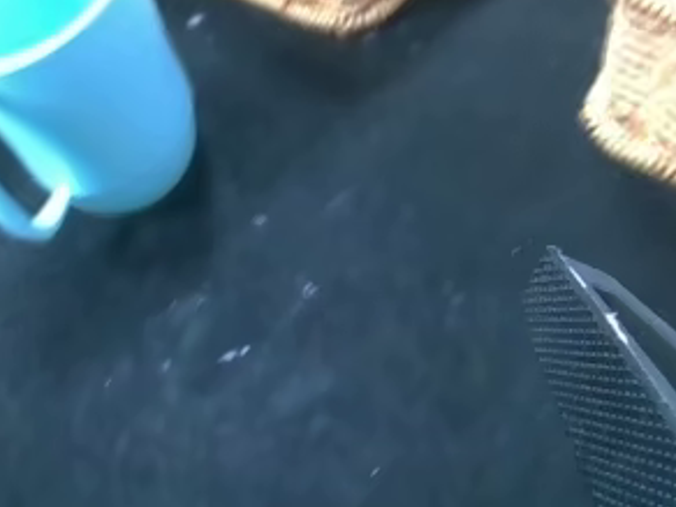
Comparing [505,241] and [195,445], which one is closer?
[195,445]

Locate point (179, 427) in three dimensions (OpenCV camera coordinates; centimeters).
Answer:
(-5.6, 6.1, 25.8)

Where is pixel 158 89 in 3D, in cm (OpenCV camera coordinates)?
(-6.7, -6.1, 27.7)

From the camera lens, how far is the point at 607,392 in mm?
111

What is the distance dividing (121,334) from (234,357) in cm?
4.8

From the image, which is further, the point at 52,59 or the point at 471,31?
the point at 471,31

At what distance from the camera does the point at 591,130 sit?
0.293m

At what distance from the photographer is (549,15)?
0.327 metres

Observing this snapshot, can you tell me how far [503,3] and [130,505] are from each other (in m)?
0.249

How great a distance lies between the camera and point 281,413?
0.255 meters

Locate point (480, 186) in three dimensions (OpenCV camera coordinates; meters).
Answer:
(0.050, -0.024, 0.289)

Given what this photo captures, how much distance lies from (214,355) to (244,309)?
2.1cm

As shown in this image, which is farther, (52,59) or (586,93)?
(586,93)

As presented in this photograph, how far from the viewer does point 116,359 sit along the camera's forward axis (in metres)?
0.276

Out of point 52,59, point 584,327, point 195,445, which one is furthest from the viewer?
point 195,445

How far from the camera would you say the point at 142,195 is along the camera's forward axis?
0.302 metres

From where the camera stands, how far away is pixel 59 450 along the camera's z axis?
25.9cm

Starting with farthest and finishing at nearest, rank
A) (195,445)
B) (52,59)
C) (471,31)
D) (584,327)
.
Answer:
(471,31), (195,445), (52,59), (584,327)

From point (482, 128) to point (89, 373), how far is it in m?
0.176

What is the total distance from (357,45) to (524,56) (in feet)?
0.224

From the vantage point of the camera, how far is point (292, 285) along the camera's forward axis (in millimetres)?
281

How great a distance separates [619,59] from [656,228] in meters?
0.056

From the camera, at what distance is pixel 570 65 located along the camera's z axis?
311 mm
